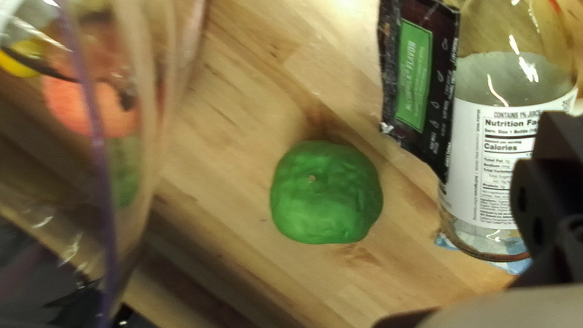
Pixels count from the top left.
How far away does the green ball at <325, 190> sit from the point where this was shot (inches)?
14.9 inches
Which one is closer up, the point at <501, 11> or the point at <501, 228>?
the point at <501, 11>
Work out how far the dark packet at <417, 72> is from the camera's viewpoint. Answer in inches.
13.1 inches
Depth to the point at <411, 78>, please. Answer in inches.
13.3 inches
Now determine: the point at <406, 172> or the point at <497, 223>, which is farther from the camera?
the point at <406, 172>
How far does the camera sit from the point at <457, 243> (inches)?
14.7 inches
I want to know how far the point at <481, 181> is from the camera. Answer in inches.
13.0 inches
